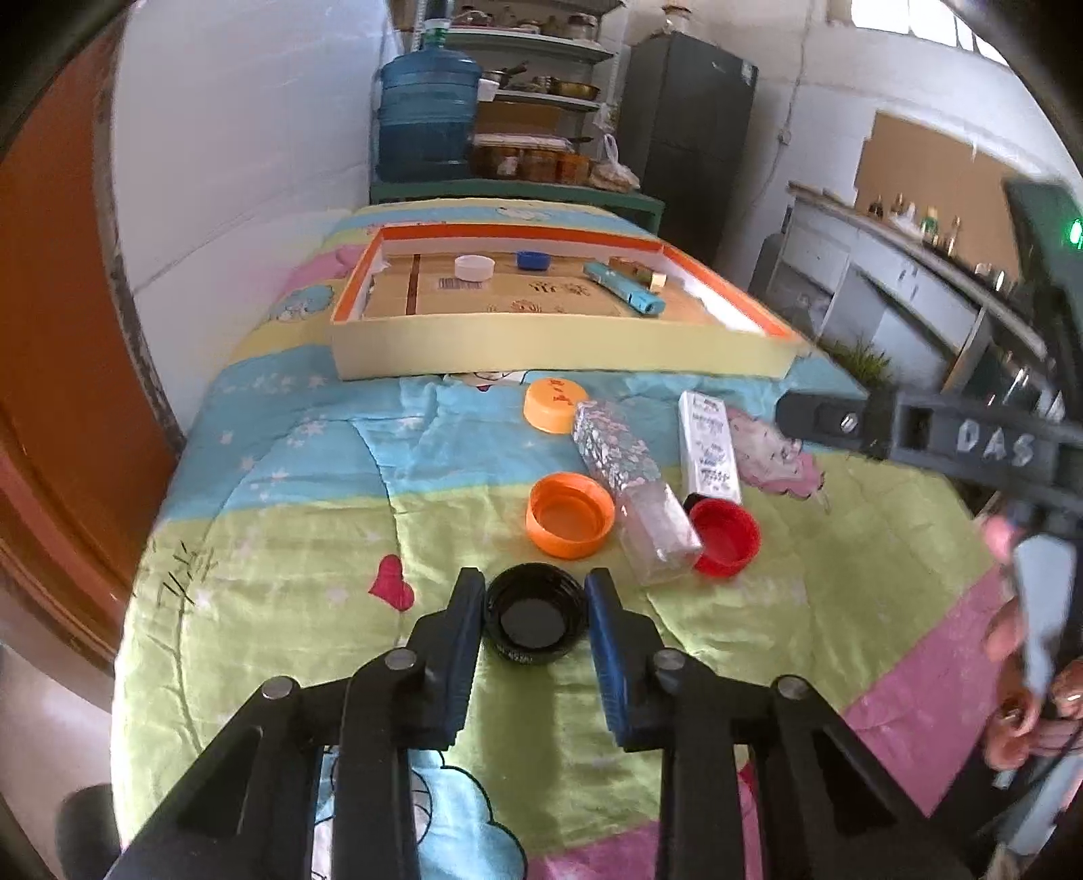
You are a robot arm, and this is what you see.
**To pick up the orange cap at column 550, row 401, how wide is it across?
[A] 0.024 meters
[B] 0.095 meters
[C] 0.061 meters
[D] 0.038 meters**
A

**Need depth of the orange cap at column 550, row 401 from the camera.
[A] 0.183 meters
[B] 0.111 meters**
A

